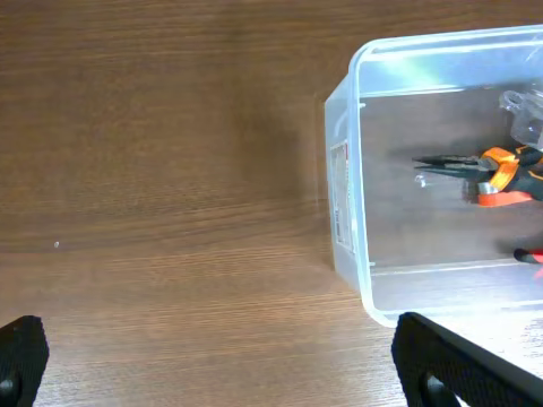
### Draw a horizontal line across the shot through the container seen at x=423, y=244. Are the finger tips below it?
Yes.

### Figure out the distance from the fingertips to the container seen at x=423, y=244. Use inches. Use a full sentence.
The gap between the jaw tips and the container seen at x=423, y=244 is about 11.8 in.

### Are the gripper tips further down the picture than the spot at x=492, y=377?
No.

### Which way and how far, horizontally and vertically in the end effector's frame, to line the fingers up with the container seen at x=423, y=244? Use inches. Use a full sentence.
To line the gripper up with the container seen at x=423, y=244 in its own frame, it should move 7.2 in to the right and 4.2 in down.

